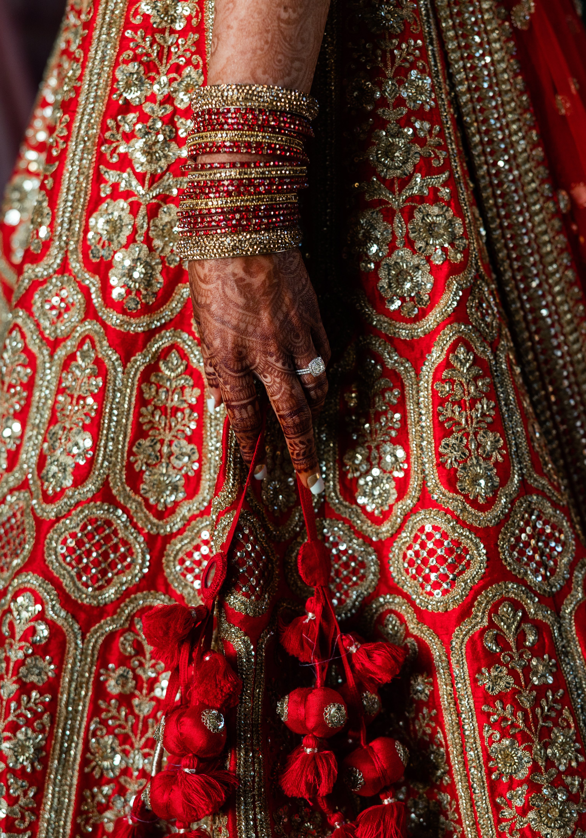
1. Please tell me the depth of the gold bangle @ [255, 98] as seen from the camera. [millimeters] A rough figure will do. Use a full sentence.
By my estimate, the gold bangle @ [255, 98] is 606 mm from the camera.
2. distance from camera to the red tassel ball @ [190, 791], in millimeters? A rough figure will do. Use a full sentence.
In camera coordinates, the red tassel ball @ [190, 791] has a depth of 620 mm.
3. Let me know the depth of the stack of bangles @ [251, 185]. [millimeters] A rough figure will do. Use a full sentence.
From where the picture was taken, the stack of bangles @ [251, 185] is about 606 mm away.
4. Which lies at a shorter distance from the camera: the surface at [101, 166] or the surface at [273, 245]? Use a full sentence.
Measured from the camera, the closer of the surface at [101, 166] and the surface at [273, 245] is the surface at [273, 245].
